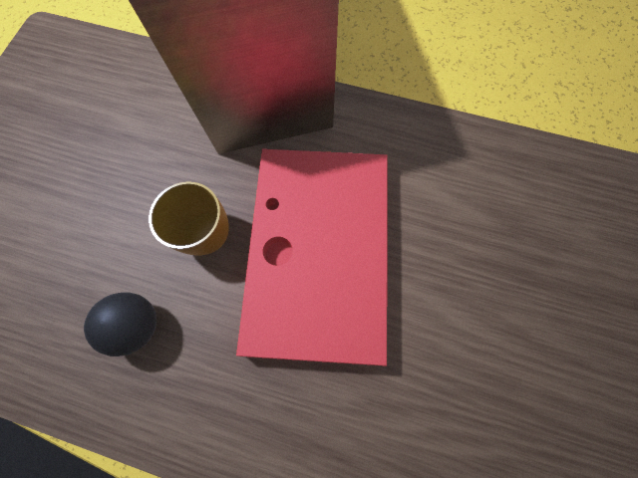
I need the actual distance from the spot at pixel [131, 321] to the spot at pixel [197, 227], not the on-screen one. 85 mm
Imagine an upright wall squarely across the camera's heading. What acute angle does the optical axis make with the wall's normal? 74 deg
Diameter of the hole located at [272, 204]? 10 mm
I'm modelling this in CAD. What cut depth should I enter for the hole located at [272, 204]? 14 mm
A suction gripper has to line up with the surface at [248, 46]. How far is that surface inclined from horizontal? 90 deg
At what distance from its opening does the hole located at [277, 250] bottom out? 14 mm
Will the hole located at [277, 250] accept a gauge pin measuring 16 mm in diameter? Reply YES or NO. YES
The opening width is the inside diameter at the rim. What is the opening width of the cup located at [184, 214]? 45 mm
